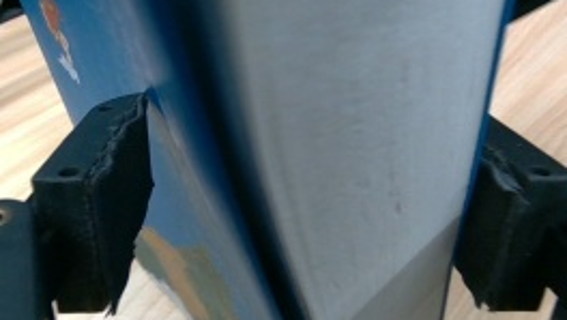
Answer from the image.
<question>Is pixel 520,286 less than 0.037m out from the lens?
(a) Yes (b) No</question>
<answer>b</answer>
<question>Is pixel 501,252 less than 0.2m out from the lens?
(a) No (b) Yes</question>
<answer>b</answer>
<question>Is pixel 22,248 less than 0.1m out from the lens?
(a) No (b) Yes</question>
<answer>b</answer>
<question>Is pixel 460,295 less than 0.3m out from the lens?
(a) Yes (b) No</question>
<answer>a</answer>
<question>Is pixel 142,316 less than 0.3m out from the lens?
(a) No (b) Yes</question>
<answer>b</answer>
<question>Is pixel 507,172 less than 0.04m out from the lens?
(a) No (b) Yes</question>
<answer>a</answer>
